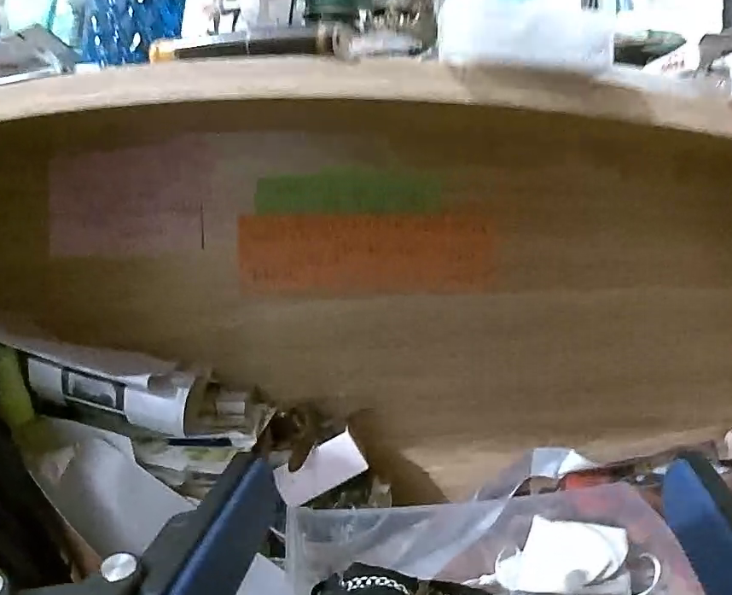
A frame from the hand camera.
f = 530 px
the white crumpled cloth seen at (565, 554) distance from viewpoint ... 27.9 cm
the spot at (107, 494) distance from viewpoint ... 28.7 cm
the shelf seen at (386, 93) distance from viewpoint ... 18.2 cm
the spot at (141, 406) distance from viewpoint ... 29.8 cm
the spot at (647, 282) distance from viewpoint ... 43.1 cm
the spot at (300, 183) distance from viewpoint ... 39.9 cm
